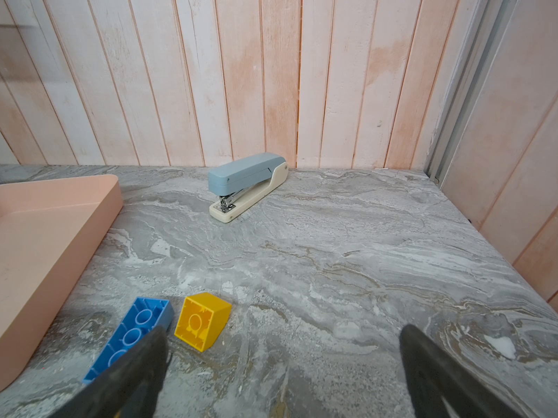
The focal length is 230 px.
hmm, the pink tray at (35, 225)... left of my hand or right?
left
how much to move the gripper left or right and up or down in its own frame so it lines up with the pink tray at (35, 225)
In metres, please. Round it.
left 0.34; down 0.08
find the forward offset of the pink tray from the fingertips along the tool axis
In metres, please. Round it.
0.22
